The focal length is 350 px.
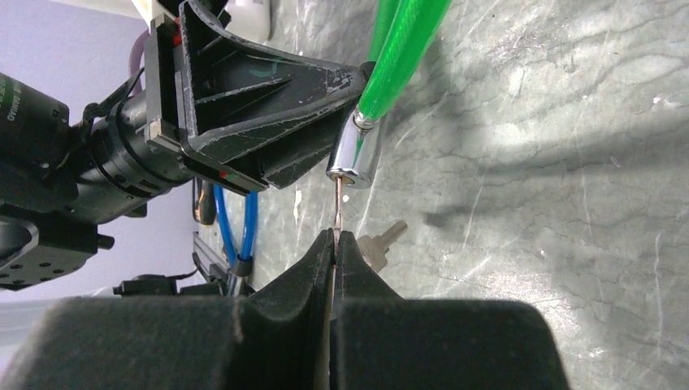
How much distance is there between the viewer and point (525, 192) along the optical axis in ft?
0.47

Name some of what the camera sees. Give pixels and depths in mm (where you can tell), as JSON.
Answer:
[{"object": "cylinder", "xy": [355, 155], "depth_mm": 150}, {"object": "key", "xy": [337, 207]}]

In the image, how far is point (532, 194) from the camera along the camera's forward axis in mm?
139

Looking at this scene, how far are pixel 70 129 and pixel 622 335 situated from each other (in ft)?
0.93

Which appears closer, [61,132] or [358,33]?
[61,132]

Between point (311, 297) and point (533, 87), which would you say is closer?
point (311, 297)

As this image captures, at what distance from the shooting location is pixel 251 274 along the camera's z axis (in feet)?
1.47

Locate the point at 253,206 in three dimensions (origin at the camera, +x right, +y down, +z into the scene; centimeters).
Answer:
(-11.6, 1.6, 41.7)

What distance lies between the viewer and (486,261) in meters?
0.16

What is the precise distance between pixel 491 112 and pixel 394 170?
0.07 m

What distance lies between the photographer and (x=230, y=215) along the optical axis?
528mm

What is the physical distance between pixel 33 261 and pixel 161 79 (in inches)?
6.02

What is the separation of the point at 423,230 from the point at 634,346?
98 mm

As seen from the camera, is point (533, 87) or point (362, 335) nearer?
point (362, 335)

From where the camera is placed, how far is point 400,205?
0.21 m

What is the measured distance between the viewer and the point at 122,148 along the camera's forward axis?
19.2 centimetres

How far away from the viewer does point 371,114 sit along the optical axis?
0.447 ft

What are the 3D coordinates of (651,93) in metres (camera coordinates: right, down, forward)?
(0.092, -0.031, 0.107)
